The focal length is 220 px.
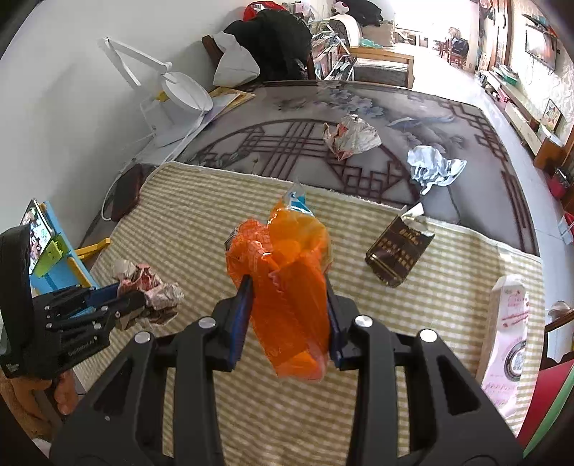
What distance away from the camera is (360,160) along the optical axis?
0.316 m

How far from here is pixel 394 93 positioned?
43.2 cm

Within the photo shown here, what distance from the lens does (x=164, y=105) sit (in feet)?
1.421

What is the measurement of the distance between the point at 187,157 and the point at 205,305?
0.318 metres

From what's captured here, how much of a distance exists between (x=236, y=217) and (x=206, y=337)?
0.767 feet

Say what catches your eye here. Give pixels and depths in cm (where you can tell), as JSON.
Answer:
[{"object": "dark brown packet", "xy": [398, 247], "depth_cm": 20.0}, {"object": "silver-blue wrapper", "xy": [434, 168], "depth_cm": 22.8}, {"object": "orange plastic wrapper", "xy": [287, 272], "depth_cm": 9.8}, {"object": "white pink-printed carton", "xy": [506, 337]}, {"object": "wad", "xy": [150, 286], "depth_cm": 17.9}, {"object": "white desk lamp", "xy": [172, 96], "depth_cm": 39.9}]

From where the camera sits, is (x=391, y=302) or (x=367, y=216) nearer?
(x=391, y=302)

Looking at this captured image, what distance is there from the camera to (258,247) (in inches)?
4.55

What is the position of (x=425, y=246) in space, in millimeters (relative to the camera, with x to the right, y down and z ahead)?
(146, 23, 197)

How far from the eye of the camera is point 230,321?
8.2 cm

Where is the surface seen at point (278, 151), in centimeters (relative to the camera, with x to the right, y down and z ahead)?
(-1.2, -12.5, 36.4)

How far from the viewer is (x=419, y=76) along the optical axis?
1753 millimetres

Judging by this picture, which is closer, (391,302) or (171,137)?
(391,302)

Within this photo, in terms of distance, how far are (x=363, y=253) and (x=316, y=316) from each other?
0.156m

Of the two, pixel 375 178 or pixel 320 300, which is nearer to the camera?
pixel 320 300

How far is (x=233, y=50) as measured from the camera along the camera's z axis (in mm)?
541

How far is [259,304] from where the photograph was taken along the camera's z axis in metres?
0.107

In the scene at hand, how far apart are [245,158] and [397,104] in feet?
1.184
